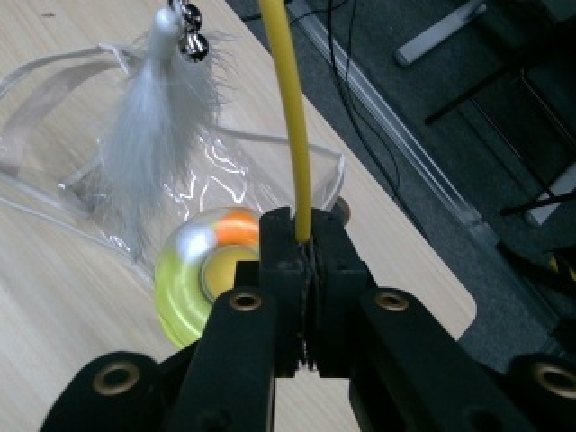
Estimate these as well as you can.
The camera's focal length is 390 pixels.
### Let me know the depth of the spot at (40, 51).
47.4 cm.

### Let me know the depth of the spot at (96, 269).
44.2 cm.

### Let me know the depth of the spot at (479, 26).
161.2 cm.

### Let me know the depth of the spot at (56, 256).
43.2 cm.

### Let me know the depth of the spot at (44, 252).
42.9 cm.

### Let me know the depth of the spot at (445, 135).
145.3 cm.

